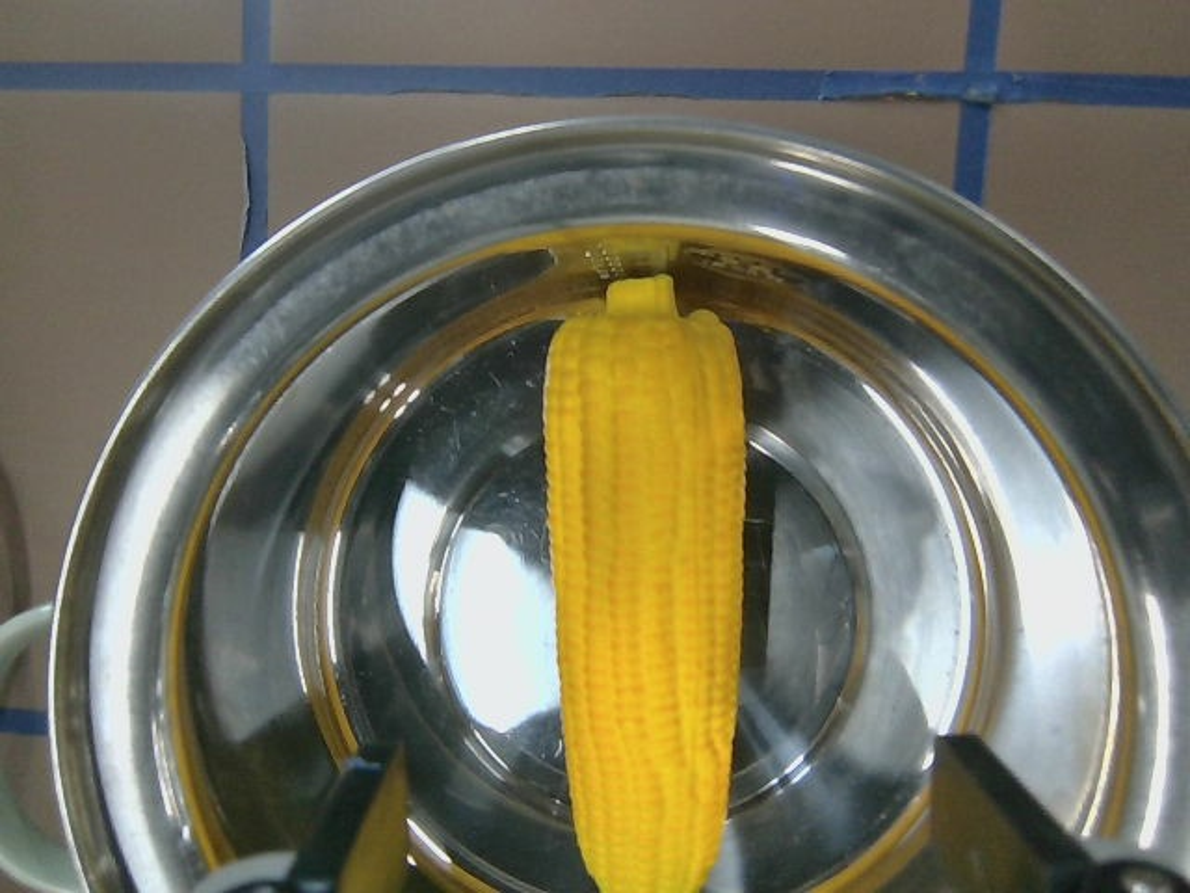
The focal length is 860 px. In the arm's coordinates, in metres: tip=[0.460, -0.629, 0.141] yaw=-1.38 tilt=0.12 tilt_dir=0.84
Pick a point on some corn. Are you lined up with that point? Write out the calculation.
Corn: at (642, 380)
Where the gripper would land: (665, 690)
Gap right in the image ≈ -0.003 m
Gap up in the image ≈ 0.074 m
Image right, in the arm's axes = (cos(yaw), sin(yaw)) = (cos(-1.38), sin(-1.38)) = (0.190, -0.982)
Image up, in the arm's axes = (-sin(yaw), cos(yaw)) = (0.982, 0.190)
Move = gap right × image right + gap up × image up = -0.003 × (0.190, -0.982) + 0.074 × (0.982, 0.190) = (0.072, 0.017) m
Target = tip + move = (0.460, -0.629) + (0.072, 0.017) = (0.532, -0.612) m
Length of the move = √(0.072² + 0.017²) = 0.074 m
Lined up (within 0.02 m)? 0.074 ≥ 0.02, so no
